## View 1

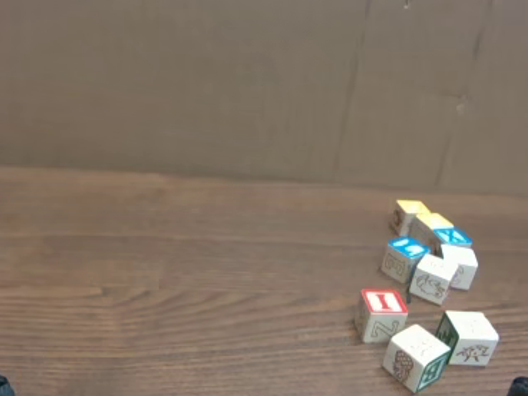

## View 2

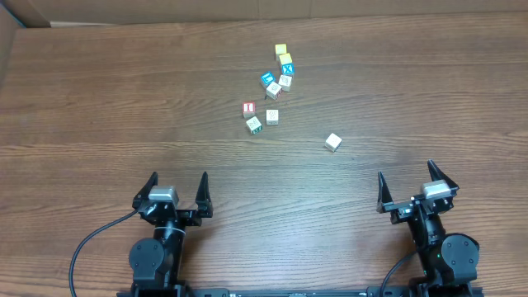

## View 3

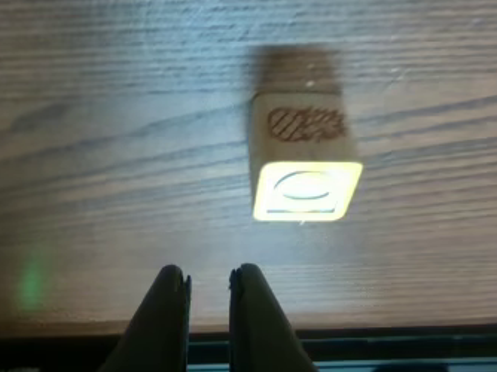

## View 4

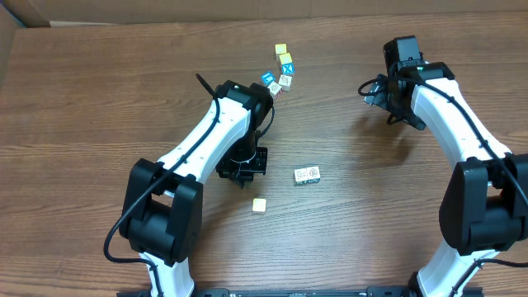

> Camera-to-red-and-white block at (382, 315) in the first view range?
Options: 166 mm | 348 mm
348 mm
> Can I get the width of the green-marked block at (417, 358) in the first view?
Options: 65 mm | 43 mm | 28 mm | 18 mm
43 mm
